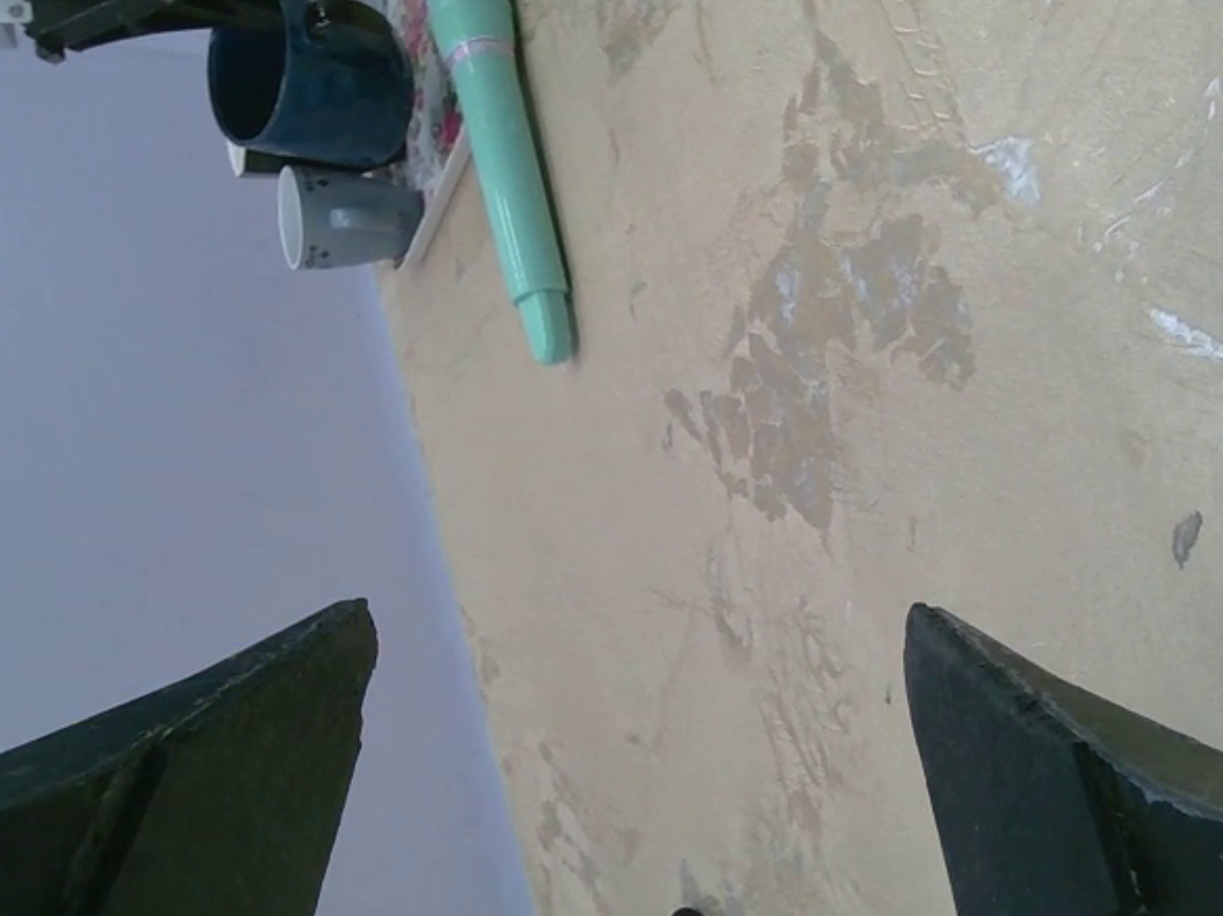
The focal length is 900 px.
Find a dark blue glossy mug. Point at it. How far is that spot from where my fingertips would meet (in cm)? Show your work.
Where the fingertips would meet: pixel (638, 630), depth ≈ 14.8 cm
Dark blue glossy mug: pixel (312, 78), depth ≈ 49.3 cm
Forward = object depth - fingertip depth = 49.3 - 14.8 = 34.5 cm
Right of the fingertips ≈ -19.9 cm
Down from the fingertips ≈ -24.7 cm
Straight-line distance = √(forward² + right² + down²) = √(34.5² + (-19.9)² + (-24.7)²) = 46.9 cm
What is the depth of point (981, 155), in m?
0.260
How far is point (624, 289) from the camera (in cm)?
43.5
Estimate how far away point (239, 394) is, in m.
0.722
